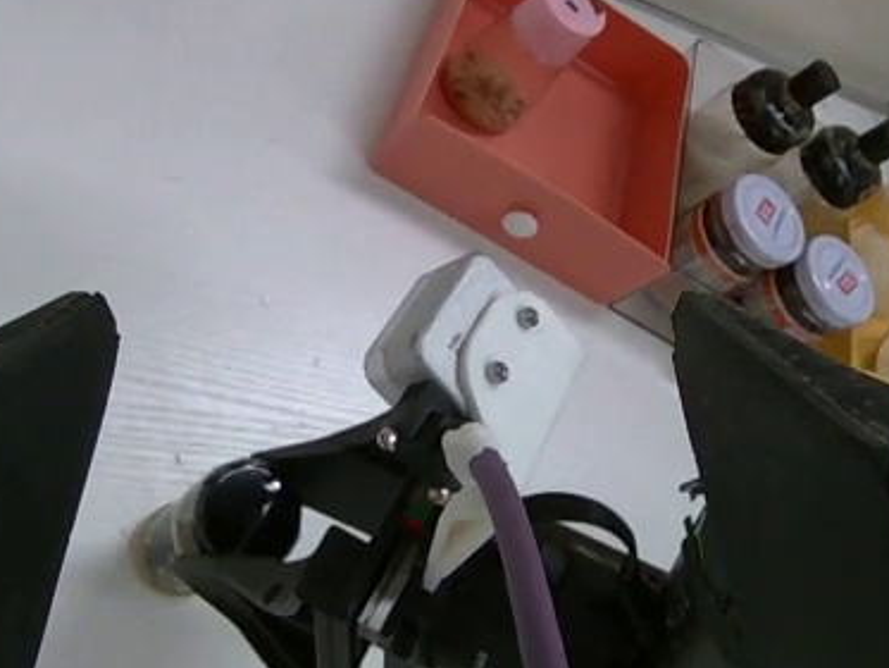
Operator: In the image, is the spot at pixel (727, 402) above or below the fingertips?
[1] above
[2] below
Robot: 2
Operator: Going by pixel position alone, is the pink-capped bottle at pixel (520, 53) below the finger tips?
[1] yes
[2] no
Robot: 2
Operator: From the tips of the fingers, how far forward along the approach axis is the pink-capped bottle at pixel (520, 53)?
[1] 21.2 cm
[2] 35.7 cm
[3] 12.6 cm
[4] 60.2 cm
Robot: 2
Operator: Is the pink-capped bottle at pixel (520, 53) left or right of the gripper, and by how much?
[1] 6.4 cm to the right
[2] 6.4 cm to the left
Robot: 1
